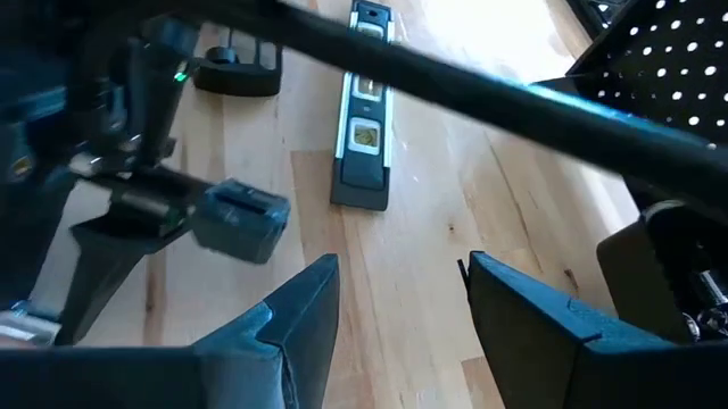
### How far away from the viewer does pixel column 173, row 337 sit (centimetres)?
About 19.1 cm.

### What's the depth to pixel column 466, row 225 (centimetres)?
About 27.9 cm.

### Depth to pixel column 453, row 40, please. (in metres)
About 0.386 m.

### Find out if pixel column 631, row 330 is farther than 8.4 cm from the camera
Nope.

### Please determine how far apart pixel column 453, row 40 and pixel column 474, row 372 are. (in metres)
About 0.320 m.

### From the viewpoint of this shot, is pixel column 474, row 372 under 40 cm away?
Yep.

